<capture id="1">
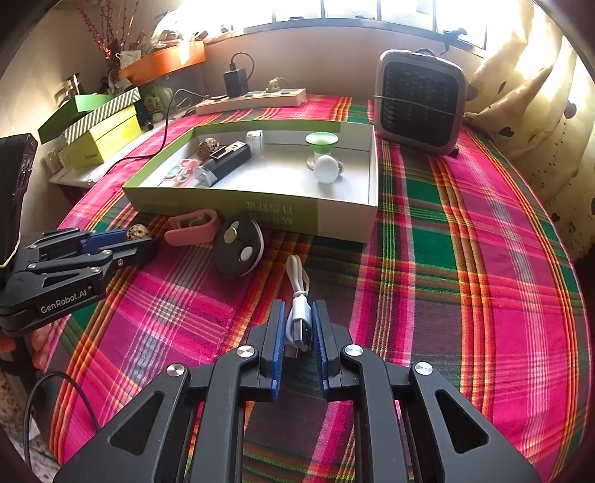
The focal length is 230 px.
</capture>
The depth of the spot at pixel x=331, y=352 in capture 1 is 0.075 meters.
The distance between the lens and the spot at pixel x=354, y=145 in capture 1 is 0.239 meters.
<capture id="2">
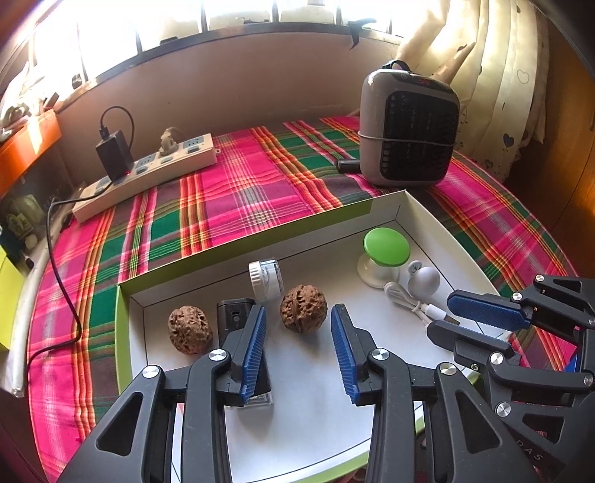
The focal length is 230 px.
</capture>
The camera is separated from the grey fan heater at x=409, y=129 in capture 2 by 0.181 meters.
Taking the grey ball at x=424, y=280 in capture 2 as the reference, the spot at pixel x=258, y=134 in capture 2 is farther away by 0.218 meters.
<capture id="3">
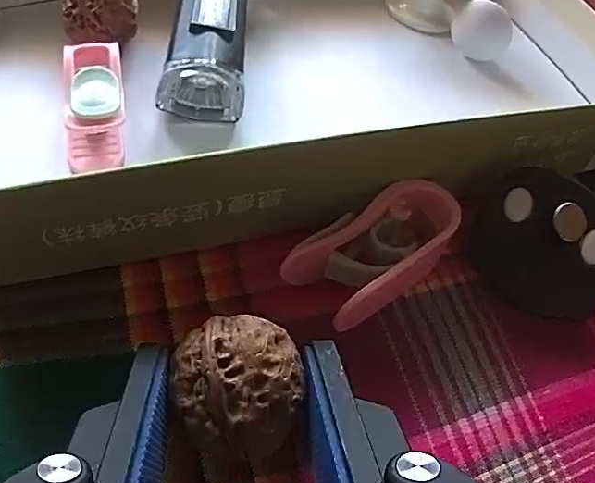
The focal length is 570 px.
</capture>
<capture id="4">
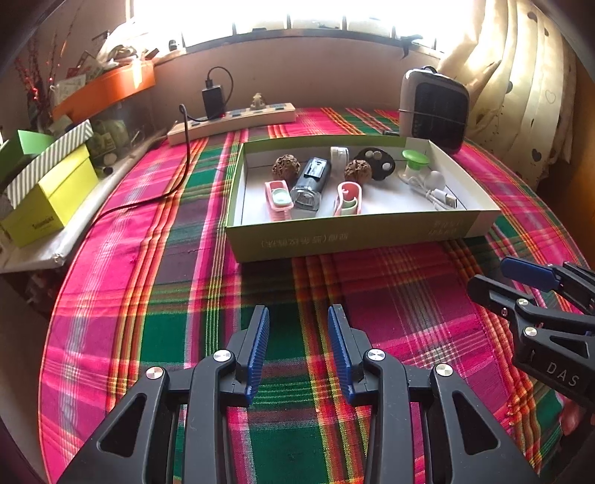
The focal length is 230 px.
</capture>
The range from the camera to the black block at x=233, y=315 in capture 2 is 0.127 meters.
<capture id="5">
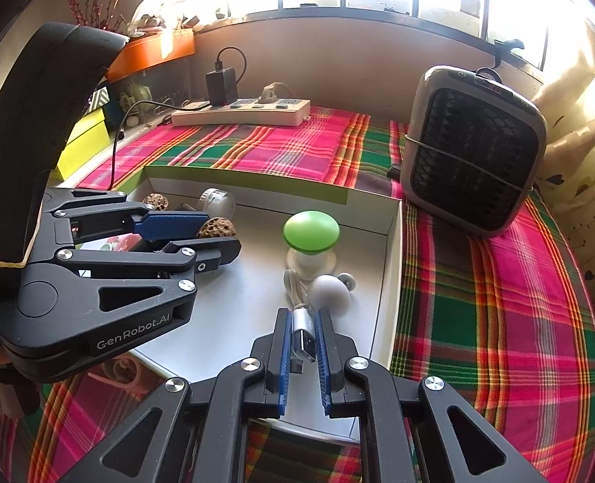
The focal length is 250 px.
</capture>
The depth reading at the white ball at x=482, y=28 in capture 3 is 0.211 meters.
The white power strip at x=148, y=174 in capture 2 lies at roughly 0.253 meters from the camera.
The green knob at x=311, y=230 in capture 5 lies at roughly 0.140 meters from the camera.
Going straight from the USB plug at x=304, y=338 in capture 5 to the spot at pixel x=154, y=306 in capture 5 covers 0.067 meters.
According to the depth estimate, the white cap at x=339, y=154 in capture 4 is 0.222 meters from the camera.
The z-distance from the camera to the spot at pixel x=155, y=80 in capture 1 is 0.411 meters.
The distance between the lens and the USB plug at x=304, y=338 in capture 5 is 0.107 meters.
